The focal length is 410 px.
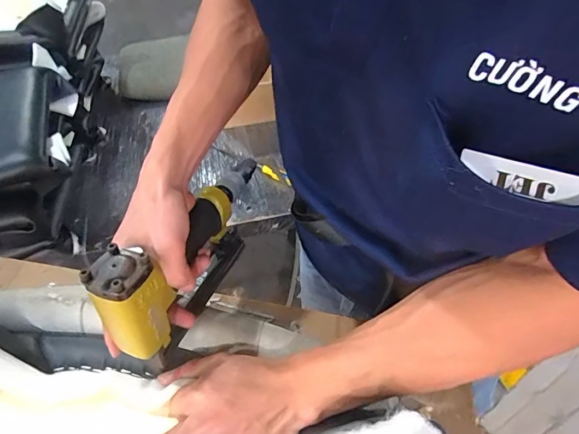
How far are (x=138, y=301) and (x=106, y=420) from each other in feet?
0.486

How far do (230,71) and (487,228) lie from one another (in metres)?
0.260

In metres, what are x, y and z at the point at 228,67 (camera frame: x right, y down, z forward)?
(-0.058, -0.140, 0.381)

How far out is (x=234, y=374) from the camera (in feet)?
1.137

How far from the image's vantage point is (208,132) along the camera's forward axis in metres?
0.383

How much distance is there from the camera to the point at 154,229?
32.7cm

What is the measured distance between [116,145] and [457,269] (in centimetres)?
113.7

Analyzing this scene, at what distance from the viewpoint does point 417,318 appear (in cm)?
31.6

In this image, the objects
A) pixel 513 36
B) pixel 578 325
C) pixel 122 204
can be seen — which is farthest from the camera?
pixel 122 204

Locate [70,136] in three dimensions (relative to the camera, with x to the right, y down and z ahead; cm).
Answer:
(-61.2, -22.3, 108.0)

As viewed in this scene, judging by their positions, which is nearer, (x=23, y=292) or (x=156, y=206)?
(x=156, y=206)

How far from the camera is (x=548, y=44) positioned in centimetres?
16.8

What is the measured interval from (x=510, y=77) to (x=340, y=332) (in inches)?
14.22

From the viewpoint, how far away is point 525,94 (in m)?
0.185

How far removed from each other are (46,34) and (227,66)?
0.866 meters

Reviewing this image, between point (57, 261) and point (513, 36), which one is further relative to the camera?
point (57, 261)

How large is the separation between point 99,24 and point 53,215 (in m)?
0.728

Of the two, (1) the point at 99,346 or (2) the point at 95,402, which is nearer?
(2) the point at 95,402

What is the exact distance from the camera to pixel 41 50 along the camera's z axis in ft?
3.099

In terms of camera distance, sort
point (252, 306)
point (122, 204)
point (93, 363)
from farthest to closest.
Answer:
point (122, 204), point (252, 306), point (93, 363)

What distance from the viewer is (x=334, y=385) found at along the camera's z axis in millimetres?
334

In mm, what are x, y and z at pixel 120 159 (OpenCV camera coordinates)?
(-507, -170, 1172)

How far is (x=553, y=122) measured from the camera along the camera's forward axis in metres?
0.191
